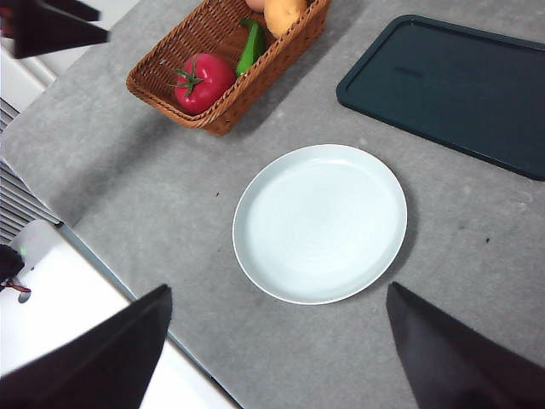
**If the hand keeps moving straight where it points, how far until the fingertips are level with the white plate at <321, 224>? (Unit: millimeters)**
268

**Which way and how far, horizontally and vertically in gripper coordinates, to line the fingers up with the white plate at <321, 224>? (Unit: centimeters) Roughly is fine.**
right by 4, down by 10

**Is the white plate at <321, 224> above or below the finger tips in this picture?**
above

